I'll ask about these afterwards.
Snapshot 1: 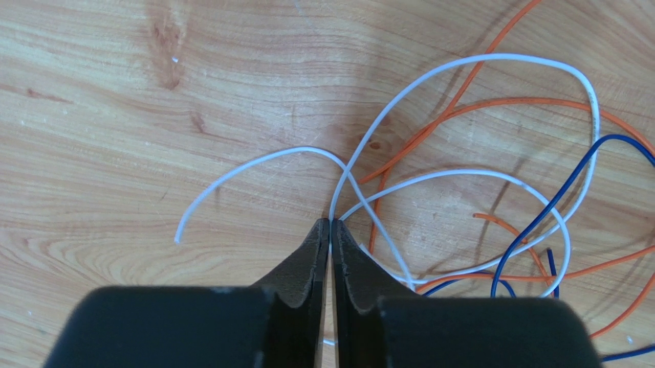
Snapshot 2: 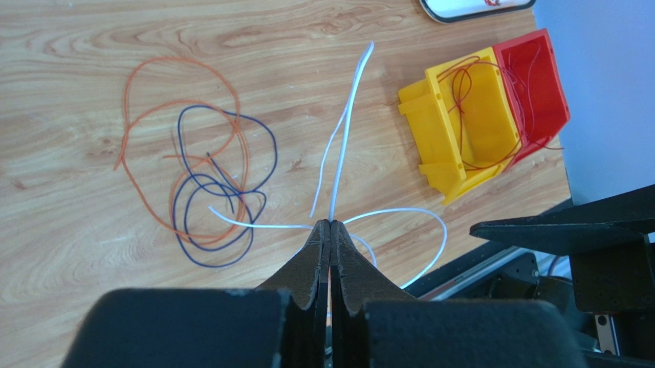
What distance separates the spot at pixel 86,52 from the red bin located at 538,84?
58.7 cm
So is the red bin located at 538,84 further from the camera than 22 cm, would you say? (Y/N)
Y
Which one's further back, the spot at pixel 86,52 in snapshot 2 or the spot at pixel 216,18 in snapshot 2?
The spot at pixel 216,18 in snapshot 2
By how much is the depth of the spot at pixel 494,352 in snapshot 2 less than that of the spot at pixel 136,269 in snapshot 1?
14.4 cm
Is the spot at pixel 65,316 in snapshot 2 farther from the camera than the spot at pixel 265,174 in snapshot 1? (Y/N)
Y
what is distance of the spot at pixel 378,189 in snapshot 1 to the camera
14.3 cm
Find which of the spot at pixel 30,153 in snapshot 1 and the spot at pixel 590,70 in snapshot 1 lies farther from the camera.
The spot at pixel 30,153 in snapshot 1
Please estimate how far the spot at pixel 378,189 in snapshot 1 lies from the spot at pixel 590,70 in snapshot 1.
8.9 cm
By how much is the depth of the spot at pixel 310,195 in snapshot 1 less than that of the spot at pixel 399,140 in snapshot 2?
31.5 cm
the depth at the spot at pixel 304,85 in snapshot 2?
40.6 cm
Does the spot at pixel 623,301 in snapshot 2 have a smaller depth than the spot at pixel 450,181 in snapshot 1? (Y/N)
N
